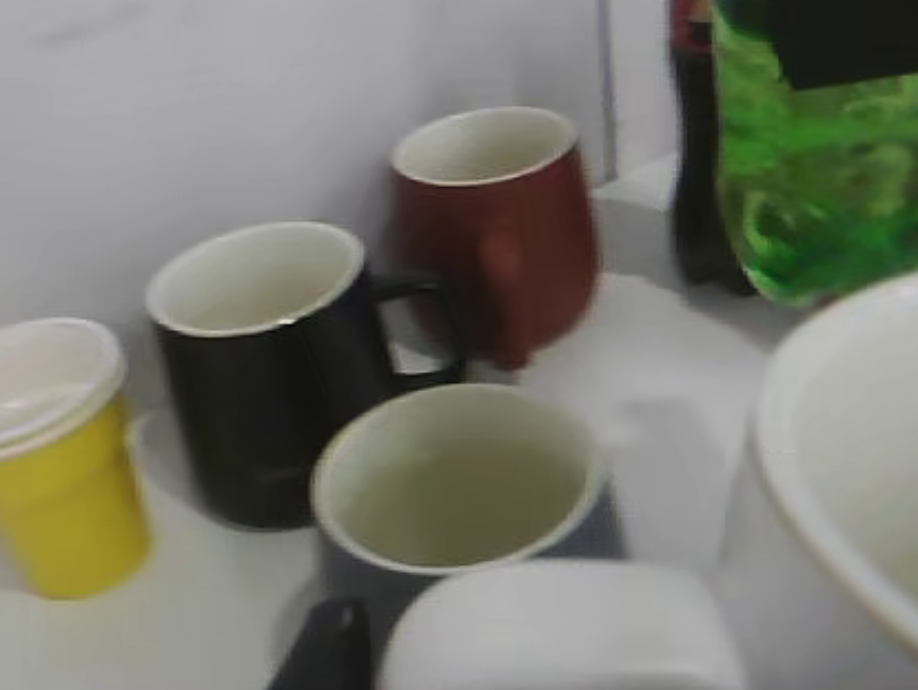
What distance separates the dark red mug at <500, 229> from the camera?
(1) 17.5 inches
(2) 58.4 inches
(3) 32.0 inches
1
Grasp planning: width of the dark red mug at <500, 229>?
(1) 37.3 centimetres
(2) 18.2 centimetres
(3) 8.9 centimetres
3
